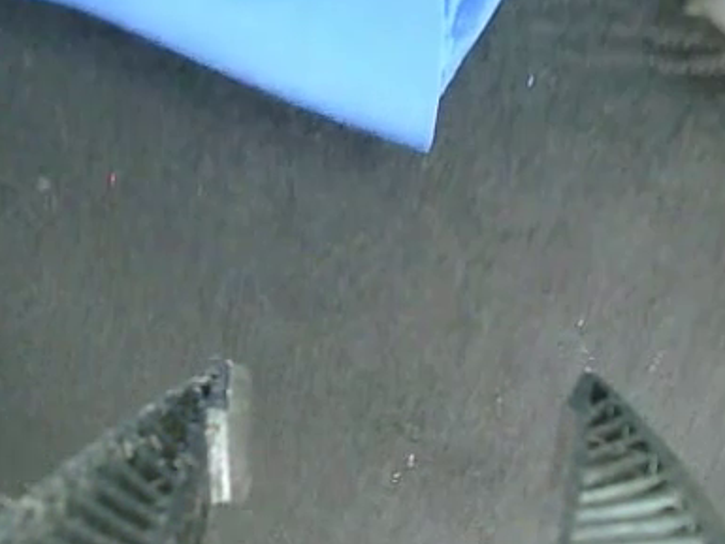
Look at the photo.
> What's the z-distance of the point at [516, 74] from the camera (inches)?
8
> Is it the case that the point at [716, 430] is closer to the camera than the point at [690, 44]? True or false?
false
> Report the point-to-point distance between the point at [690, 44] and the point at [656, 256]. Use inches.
2
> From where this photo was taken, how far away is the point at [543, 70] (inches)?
8
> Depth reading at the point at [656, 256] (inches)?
9
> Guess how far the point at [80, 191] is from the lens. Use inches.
9
